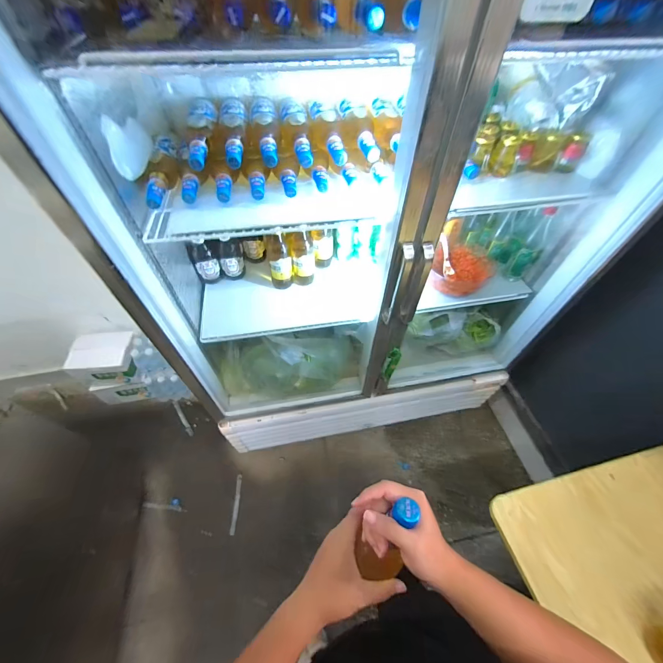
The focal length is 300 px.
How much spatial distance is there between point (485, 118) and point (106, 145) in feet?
2.88

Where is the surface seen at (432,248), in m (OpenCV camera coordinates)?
(0.200, -0.165, 0.589)

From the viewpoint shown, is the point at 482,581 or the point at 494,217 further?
the point at 494,217

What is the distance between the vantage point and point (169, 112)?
726mm

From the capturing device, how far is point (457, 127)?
1.434 feet

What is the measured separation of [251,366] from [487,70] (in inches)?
38.68

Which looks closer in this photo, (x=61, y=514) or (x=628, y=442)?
(x=61, y=514)

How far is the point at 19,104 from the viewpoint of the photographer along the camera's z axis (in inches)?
13.86

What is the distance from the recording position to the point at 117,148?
561mm

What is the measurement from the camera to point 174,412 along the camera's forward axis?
4.870 ft

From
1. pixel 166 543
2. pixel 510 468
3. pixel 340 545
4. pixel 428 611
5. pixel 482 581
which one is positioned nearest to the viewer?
pixel 482 581

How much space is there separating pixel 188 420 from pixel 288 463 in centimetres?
54.2

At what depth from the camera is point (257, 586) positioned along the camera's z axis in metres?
1.18

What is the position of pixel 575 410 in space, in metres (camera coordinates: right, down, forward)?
(0.973, 0.314, 1.185)

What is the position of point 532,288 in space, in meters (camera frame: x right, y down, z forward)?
(0.662, -0.141, 0.978)

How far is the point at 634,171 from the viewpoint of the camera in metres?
0.66

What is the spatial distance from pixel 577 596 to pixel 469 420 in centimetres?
89.4

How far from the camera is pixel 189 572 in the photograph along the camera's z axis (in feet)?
3.71

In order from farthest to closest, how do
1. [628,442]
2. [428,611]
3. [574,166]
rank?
[628,442]
[574,166]
[428,611]

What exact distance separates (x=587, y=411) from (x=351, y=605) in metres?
1.25

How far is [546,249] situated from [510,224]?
128 millimetres

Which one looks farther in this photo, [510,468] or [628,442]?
[510,468]

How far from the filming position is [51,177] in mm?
395
